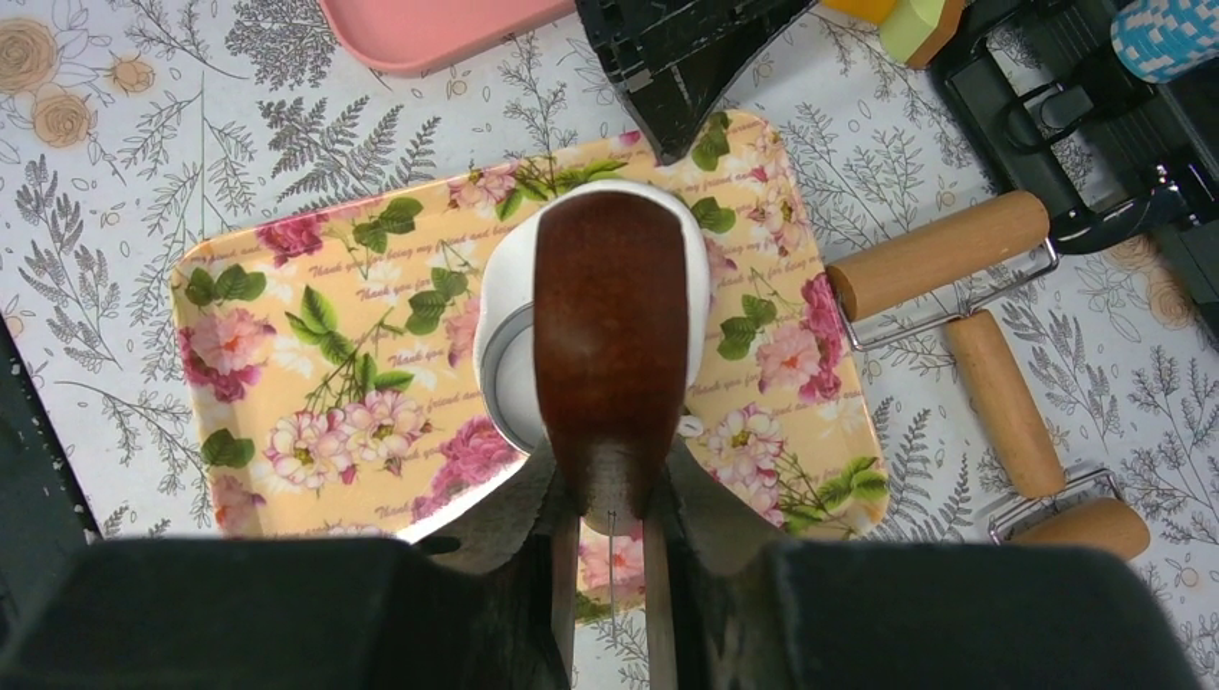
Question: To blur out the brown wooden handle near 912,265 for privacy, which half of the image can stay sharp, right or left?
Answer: Left

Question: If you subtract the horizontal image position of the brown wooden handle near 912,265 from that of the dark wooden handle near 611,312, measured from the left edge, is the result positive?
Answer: No

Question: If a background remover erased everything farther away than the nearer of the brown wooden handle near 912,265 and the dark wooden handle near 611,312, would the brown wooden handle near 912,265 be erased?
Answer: Yes

